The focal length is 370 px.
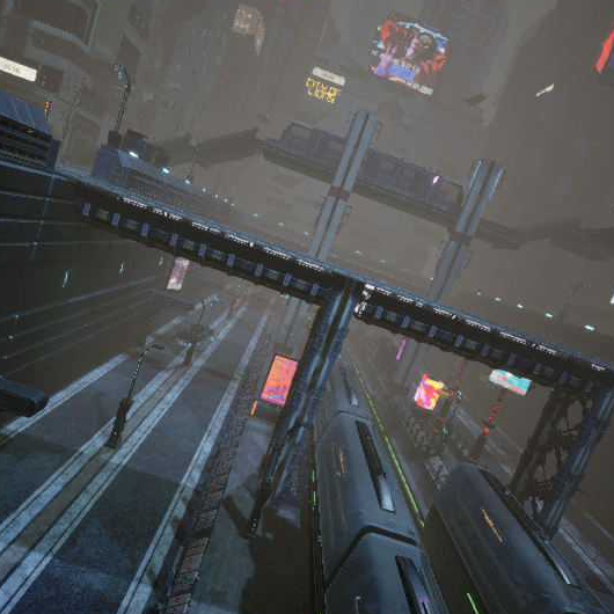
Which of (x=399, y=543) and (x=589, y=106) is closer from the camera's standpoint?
(x=399, y=543)

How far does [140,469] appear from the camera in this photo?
18095 millimetres

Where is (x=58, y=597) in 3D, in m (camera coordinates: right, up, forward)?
(-7.69, -8.93, 11.93)

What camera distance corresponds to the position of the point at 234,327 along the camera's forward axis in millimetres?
45500

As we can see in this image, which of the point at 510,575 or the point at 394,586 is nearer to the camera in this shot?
the point at 394,586

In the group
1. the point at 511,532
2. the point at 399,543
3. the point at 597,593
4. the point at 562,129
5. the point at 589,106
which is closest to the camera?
the point at 399,543

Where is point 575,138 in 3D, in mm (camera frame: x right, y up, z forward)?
(48946, 30941, 66433)

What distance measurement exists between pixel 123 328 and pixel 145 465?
11.9 m

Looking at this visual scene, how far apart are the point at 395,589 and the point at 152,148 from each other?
29.5 m

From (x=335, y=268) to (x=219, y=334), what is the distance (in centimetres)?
2625

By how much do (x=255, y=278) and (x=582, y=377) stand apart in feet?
54.2

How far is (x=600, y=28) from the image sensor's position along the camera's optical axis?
73.6 meters

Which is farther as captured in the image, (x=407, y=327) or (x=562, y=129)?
(x=562, y=129)

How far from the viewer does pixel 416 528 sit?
23.2 m

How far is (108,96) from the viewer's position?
4627 centimetres

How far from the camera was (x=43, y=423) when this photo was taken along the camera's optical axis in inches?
734

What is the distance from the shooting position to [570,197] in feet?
224

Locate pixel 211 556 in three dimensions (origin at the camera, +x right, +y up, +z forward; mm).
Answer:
(-3765, -9774, 15151)

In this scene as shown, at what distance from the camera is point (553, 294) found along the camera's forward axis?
2695 inches

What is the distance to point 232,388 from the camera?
97.1ft

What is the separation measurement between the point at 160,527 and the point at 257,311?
43.4 m

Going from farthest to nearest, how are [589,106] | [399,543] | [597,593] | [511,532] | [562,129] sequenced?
[562,129] → [589,106] → [597,593] → [511,532] → [399,543]

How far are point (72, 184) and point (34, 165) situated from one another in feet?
6.29
